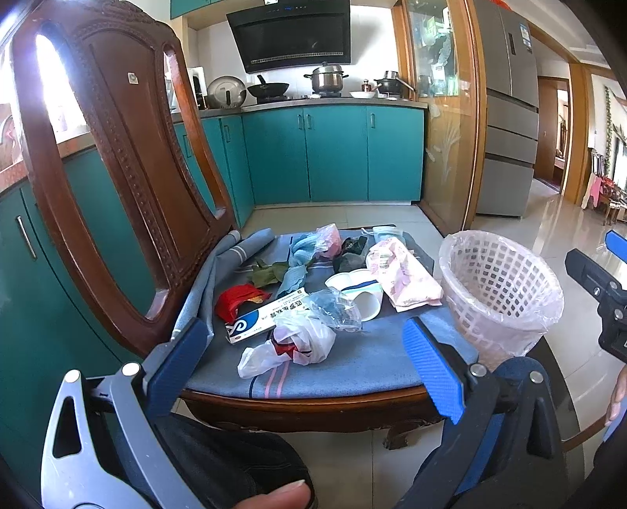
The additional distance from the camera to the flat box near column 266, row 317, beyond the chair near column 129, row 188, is 0.095 metres.
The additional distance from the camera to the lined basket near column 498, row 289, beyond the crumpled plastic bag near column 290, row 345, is 0.168 metres.
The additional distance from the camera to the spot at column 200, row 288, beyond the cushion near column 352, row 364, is 0.052 metres.
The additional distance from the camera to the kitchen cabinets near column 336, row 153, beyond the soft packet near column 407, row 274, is 1.220 metres.
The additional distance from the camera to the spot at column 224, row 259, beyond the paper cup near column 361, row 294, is 0.090 metres.
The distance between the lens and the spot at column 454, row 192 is 1.159 metres.
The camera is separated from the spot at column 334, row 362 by 0.285 metres.
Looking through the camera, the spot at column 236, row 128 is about 1.369 metres away.
